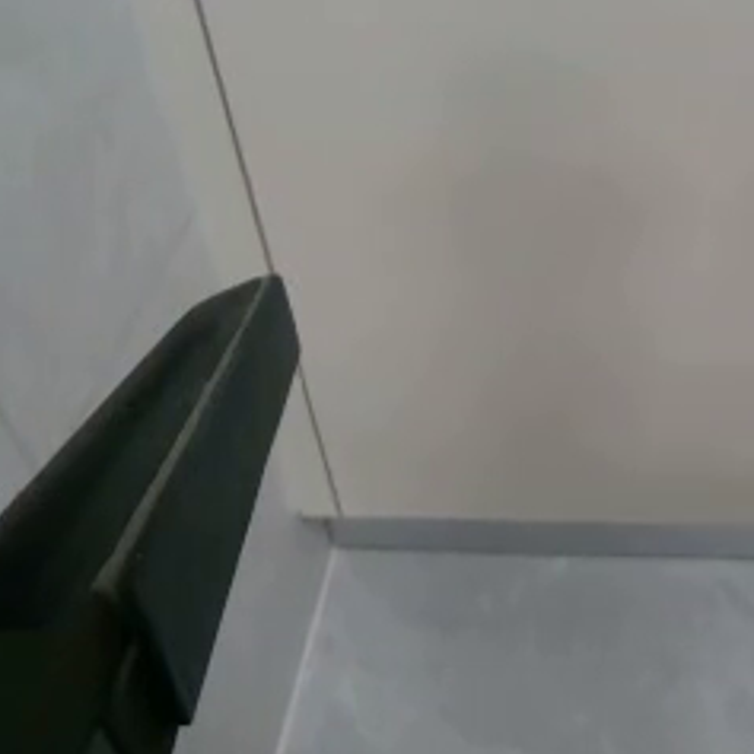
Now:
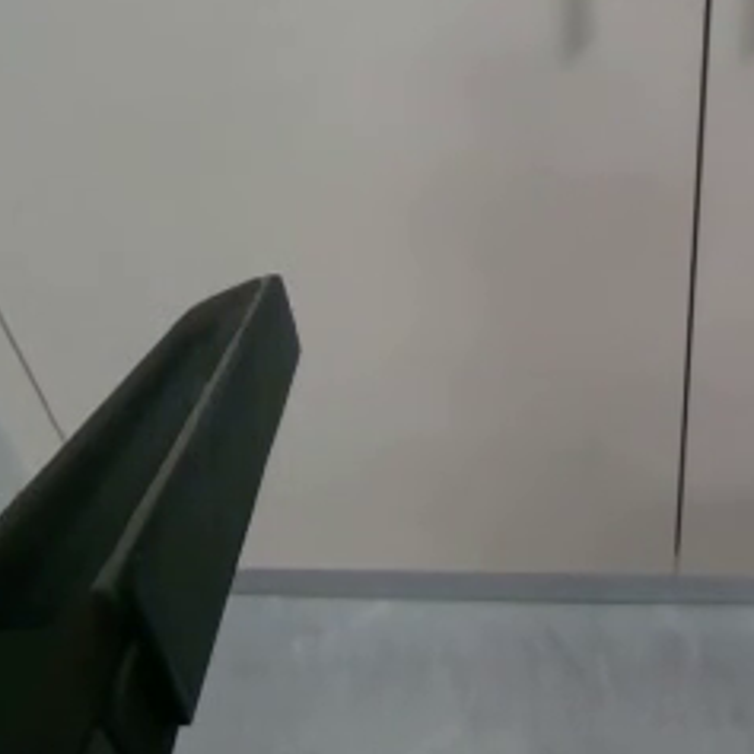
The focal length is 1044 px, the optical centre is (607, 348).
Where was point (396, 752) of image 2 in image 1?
[592, 699]
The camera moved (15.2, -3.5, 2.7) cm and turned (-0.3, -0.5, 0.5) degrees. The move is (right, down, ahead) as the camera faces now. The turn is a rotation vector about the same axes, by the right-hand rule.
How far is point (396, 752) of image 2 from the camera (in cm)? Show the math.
In image 1: (592, 699)
Lens distortion: small
Without the rotation = (592, 699) rotated by (0.3, 0.5, -0.5) degrees = (604, 693)
Shift in x = 604 - 396 = 208 px
Pixels from centre = 604 - 607 = -3 px
Depth = (focal length * move right - pixels from centre * move ahead) / shift = (1044 * 15.2 - (-3) * 2.7) / 208 = (15868.8 - (-8.1)) / 208 = 15876.9 / 208 = 76.3 cm
